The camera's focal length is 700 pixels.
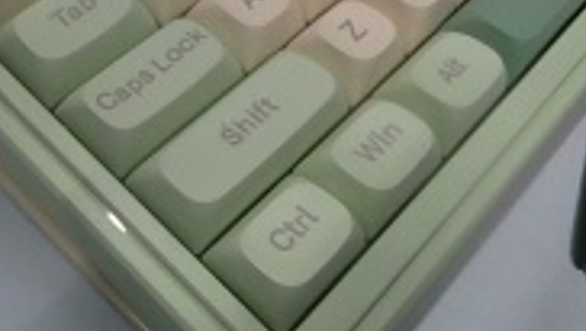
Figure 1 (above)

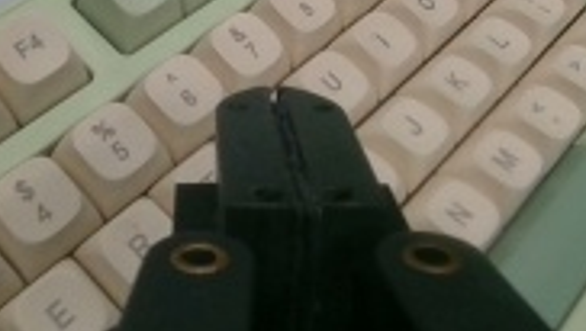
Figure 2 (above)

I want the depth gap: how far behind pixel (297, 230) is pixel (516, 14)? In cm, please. Roughly 10.6 cm.
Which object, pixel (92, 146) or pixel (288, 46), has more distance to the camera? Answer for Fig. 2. The more distant is pixel (288, 46).
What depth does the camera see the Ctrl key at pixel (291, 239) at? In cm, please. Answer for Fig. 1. That's 11.5 cm.
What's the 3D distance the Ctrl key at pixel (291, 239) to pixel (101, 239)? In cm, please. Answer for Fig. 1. I'd say 3.1 cm.
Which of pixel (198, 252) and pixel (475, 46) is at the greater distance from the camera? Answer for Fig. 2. Pixel (475, 46), it's more distant.
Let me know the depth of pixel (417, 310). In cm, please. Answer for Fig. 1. The camera is 14.2 cm from pixel (417, 310).
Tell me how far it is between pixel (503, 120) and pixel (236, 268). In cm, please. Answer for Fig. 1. It's about 6.2 cm.
